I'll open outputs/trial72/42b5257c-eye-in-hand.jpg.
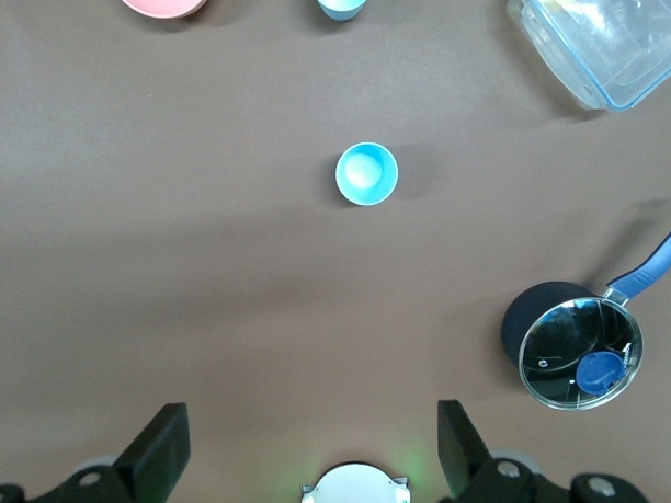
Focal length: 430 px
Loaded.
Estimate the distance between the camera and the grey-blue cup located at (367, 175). ~0.588 m
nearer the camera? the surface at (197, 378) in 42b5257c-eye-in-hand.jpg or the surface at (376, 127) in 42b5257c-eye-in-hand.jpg the surface at (376, 127) in 42b5257c-eye-in-hand.jpg
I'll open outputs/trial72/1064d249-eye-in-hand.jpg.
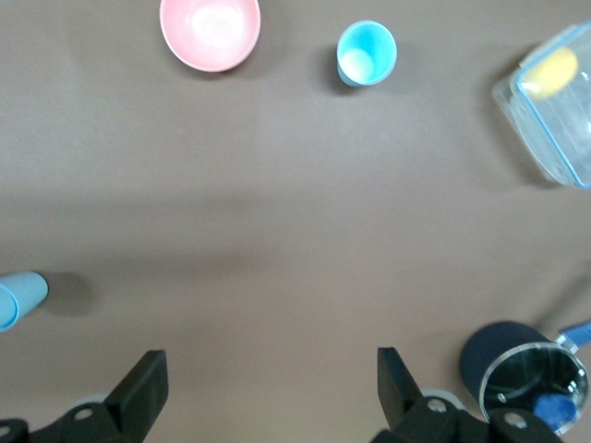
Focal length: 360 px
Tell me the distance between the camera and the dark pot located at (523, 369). ~0.568 m
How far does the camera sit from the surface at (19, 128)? ~0.547 m
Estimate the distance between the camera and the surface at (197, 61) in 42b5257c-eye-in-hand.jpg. ~0.566 m
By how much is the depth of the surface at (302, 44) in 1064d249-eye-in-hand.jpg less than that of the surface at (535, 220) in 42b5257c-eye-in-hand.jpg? 0.081 m
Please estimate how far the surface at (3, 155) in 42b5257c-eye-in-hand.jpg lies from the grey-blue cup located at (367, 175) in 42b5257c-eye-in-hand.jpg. ~0.511 m
